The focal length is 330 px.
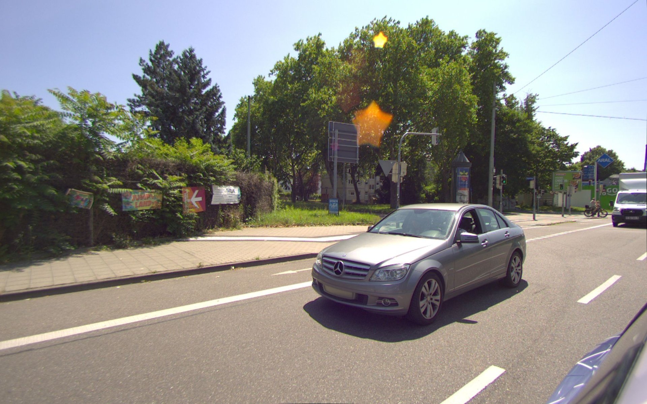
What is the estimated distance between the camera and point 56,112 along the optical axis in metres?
8.21

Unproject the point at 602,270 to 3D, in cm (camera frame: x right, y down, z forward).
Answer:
(602, 149, 712)

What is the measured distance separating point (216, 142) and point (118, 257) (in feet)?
84.3

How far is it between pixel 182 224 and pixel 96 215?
2605 mm

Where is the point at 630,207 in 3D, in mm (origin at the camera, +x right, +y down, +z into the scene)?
(18222, 555, 19583)

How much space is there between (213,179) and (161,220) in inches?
98.4

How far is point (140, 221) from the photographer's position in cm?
961

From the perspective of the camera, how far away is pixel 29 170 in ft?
23.7

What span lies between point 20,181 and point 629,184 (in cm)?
2987

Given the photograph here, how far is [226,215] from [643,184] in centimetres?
2514

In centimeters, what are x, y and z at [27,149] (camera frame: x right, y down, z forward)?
(-646, -104, 741)

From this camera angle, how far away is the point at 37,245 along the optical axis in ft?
24.8

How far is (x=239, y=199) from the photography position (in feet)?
46.9

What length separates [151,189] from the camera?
979 cm

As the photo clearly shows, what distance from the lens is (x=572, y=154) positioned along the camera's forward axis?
4686cm

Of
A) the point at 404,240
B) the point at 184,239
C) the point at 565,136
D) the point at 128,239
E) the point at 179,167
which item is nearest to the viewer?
the point at 404,240

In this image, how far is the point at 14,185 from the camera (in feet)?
22.0

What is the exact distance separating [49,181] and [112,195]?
1501mm

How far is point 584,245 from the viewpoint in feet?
36.4

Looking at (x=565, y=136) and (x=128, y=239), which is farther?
(x=565, y=136)

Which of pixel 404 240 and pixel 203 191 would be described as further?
pixel 203 191

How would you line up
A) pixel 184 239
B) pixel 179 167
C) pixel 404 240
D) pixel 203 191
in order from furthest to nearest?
pixel 203 191
pixel 179 167
pixel 184 239
pixel 404 240

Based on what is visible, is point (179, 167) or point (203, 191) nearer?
point (179, 167)
